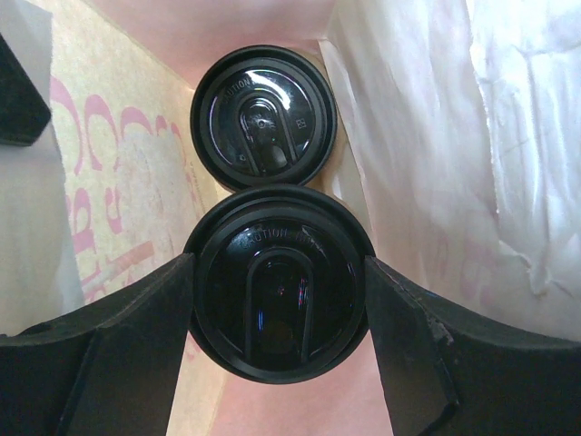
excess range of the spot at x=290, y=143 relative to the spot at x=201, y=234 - 5.0 cm
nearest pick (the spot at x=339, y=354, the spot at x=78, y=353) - the spot at x=78, y=353
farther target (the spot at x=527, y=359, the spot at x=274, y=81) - the spot at x=274, y=81
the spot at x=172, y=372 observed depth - 11.7 cm
